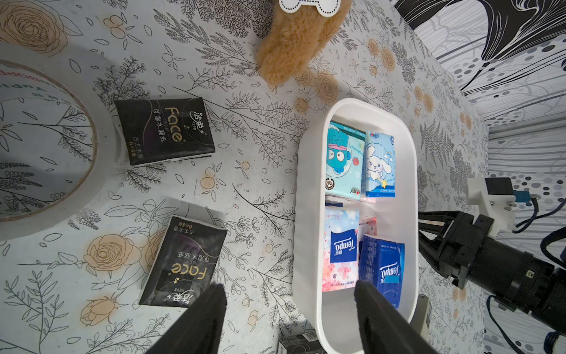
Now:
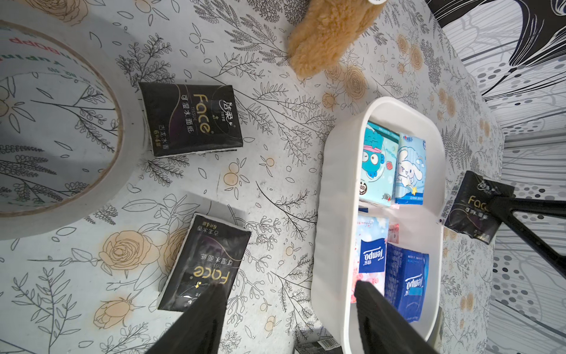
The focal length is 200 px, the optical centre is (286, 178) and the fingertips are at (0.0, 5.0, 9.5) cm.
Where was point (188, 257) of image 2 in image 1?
[165, 255]
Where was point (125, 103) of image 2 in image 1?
[98, 119]
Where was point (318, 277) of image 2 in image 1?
[297, 271]
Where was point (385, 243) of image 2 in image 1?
[357, 234]
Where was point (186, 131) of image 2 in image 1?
[159, 141]
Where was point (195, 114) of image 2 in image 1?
[167, 125]
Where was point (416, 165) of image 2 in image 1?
[385, 160]
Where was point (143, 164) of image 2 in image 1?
[122, 173]
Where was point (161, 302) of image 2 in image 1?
[142, 297]
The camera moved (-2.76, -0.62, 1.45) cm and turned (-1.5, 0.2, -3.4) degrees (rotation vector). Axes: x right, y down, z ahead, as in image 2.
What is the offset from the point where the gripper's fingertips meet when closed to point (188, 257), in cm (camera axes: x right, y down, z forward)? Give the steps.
Match in image 1: (165, 255)
Lens distortion: small
Corrected for the turn = (165, 255) rotated by (1.5, -0.2, 3.4) degrees = (161, 242)
Parallax in x = 161 − 188 = -27 px
Pixels from centre = 161 − 286 = -125 px
Depth = (focal length × move right − pixels from centre × move ahead) ÷ parallax = (200 × (-2.76) − (-125) × 1.45) ÷ (-27) = (-552 − (-181.25)) ÷ (-27) = -370.75 ÷ (-27) = 13.7 cm
Right of the camera ≈ -6.7 cm
Down from the camera ≈ 5.1 cm
From the fingertips = (right, down, depth) − fingertips = (-6.7, 5.1, 13.7) − (0.0, 5.0, 9.5) = (-6.7, 0.1, 4.2) cm
If I closed now, would that point be between the fingertips? no
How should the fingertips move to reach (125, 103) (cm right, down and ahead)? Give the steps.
Match in image 1: (98, 119)
Lens distortion: small
Corrected for the turn = (98, 119) rotated by (1.5, -0.2, 3.4) degrees = (99, 102)
Parallax in x = 99 − 125 = -26 px
Pixels from centre = 99 − 286 = -187 px
Depth = (focal length × move right − pixels from centre × move ahead) ÷ parallax = (200 × (-2.76) − (-187) × 1.45) ÷ (-26) = (-552 − (-271.15)) ÷ (-26) = -280.85 ÷ (-26) = 10.8 cm
Right of the camera ≈ -8.7 cm
Down from the camera ≈ -3.8 cm
From the fingertips = (right, down, depth) − fingertips = (-8.7, -3.8, 10.8) − (0.0, 5.0, 9.5) = (-8.7, -8.8, 1.3) cm
If I closed now, would that point be between the fingertips? no
